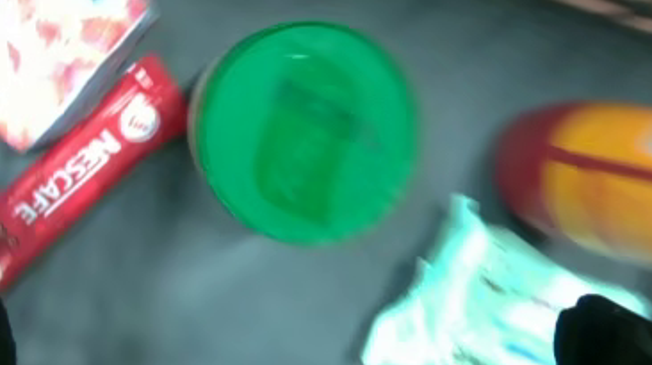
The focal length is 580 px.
Q: Which side of the green packet seen at (x=460, y=337) do I put my fingers on to slide it closer to the gripper, left or right, in the camera view?
A: right
Q: Because of the red-pink box seen at (x=20, y=48), which side of the frame is the risky lane, left or right?
A: left
Q: If only the right half of the picture were blacked out, would the red-pink box seen at (x=20, y=48) be mostly blacked out too?
A: no
